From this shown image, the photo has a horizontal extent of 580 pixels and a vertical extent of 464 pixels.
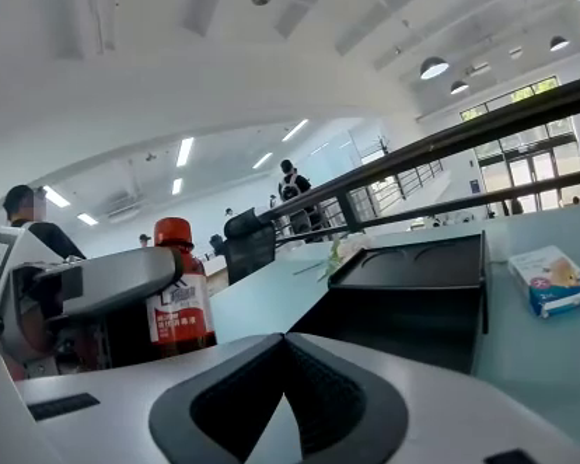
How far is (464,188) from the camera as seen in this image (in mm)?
4386

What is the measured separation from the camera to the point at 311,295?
1.715 ft

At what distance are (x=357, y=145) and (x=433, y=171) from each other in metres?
1.99

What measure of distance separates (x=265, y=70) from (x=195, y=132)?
1.49 meters

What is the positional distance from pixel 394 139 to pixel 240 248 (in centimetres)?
462.5

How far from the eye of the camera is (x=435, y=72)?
8.297 feet

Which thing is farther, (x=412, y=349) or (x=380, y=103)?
(x=380, y=103)

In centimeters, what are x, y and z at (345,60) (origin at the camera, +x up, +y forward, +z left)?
(353.2, 358.0, -115.4)

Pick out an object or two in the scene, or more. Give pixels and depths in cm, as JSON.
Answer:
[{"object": "box", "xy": [412, 293], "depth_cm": 24.9}]

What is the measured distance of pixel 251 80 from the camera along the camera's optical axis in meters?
2.43

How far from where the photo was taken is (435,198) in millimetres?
4222

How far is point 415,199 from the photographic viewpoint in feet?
13.43

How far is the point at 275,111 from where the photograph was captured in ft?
8.58

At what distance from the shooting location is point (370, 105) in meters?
3.90

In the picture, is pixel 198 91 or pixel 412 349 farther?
pixel 198 91

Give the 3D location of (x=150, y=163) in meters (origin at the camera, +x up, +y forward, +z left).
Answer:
(1.382, 3.694, 2.815)

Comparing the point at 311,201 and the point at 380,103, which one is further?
the point at 380,103

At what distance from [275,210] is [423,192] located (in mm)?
4218
